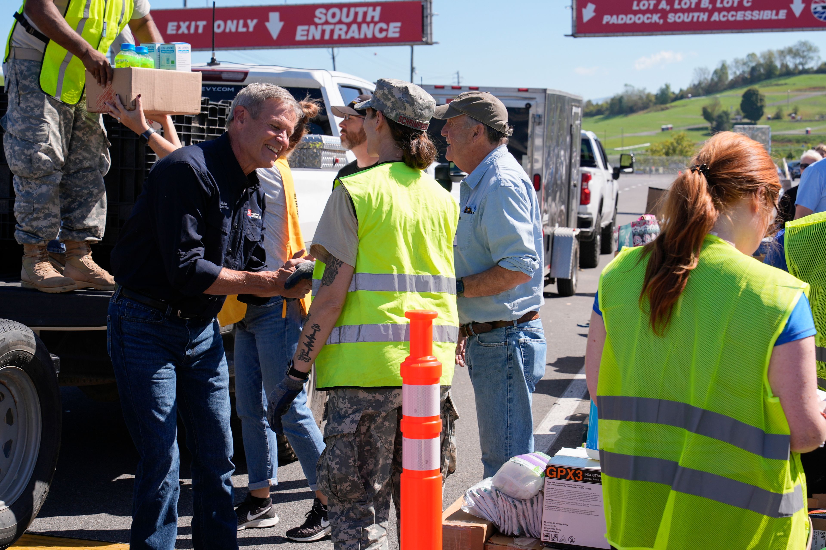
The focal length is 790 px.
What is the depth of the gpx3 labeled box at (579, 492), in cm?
282.0
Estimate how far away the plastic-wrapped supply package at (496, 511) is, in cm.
290.4
